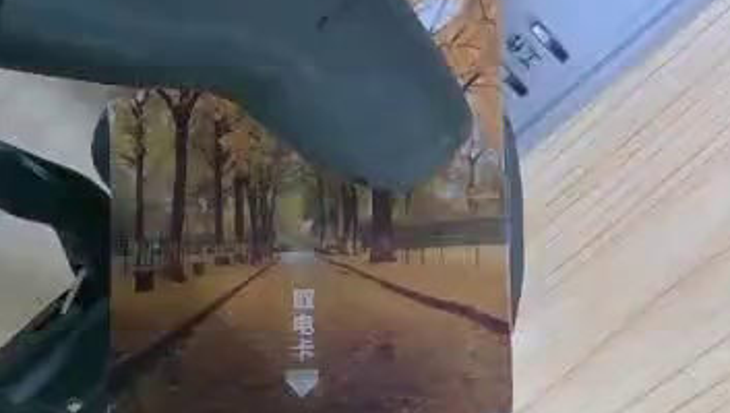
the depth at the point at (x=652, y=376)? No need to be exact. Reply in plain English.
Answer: The distance between the camera and the point at (x=652, y=376) comes out to 19cm.
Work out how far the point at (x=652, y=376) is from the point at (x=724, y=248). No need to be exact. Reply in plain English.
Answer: A straight line from the point at (x=652, y=376) to the point at (x=724, y=248) would be 4cm long.
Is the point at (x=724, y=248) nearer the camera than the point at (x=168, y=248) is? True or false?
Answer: false
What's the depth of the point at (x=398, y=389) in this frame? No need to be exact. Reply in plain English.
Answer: From where the picture was taken, the point at (x=398, y=389) is about 12cm away.
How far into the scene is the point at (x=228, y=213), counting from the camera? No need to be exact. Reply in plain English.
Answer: In camera coordinates, the point at (x=228, y=213) has a depth of 12cm.
